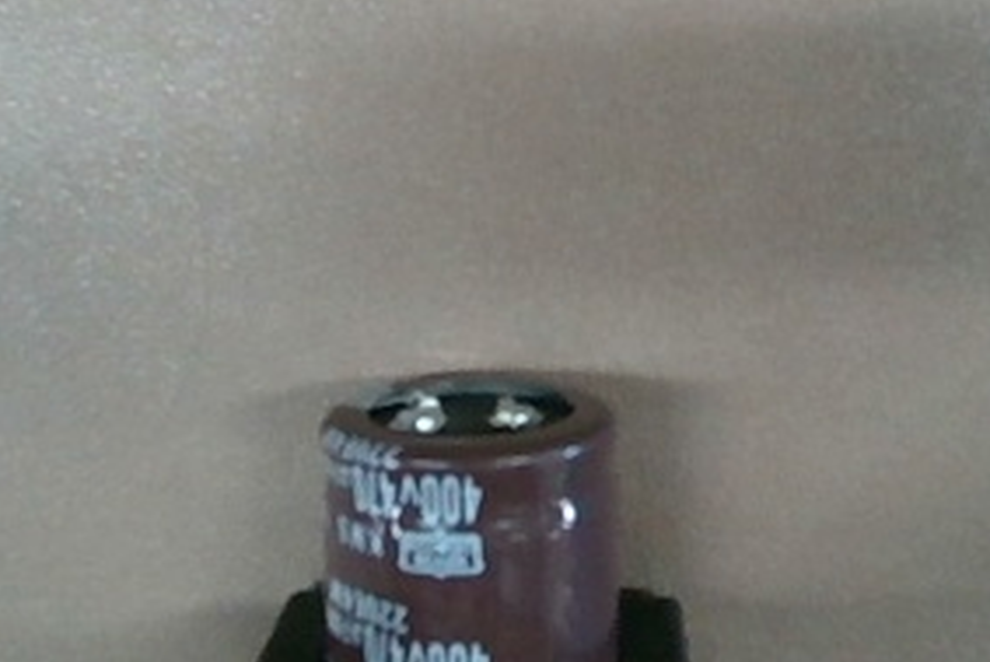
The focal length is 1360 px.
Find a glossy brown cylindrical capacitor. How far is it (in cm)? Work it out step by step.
Location: (470, 481)
Opposite edges: (326, 563), (612, 556)
Span in the image = √((612 − 326)² + (563 − 556)²) = 286 px
Physical span ≈ 2.9 cm
Depth = focal length × physical span ÷ span in the image = 1360 × 2.9 ÷ 286 = 13.8 cm
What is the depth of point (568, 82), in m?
0.16
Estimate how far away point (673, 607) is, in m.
0.16
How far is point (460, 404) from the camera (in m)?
0.15
